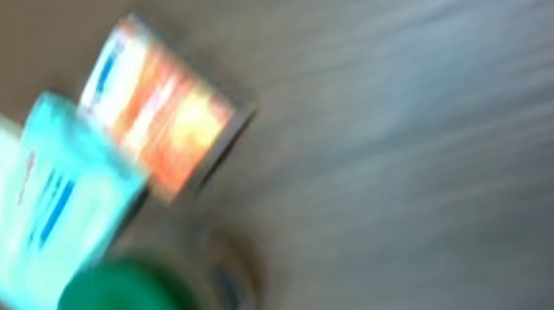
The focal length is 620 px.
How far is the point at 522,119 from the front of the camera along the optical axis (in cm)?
27.2

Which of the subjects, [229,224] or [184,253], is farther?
[229,224]

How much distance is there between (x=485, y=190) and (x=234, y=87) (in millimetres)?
120

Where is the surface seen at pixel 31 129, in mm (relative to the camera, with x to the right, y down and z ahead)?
(-137, -15, 331)

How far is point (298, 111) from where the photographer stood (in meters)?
0.302

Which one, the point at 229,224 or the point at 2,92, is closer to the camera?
the point at 229,224

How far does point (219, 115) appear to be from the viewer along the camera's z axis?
0.289 metres

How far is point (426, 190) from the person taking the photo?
11.33 inches

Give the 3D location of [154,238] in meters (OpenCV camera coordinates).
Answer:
(-0.068, 0.046, 0.337)

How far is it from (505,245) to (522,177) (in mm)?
30

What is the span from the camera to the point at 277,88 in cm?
30.4

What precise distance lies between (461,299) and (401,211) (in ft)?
0.148

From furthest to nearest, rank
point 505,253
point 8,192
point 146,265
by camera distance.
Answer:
point 8,192
point 505,253
point 146,265

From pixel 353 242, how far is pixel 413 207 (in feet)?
0.102

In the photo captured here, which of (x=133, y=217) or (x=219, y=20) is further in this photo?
(x=133, y=217)

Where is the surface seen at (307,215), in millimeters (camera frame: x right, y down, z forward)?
(13, 29, 307)

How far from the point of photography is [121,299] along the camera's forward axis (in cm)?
25.0

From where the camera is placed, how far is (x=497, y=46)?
0.893 feet

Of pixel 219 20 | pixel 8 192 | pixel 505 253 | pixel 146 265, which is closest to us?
pixel 146 265

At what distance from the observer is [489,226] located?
28.1cm

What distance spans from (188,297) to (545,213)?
147 millimetres

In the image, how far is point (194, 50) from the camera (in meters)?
0.315

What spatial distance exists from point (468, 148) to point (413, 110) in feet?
0.089
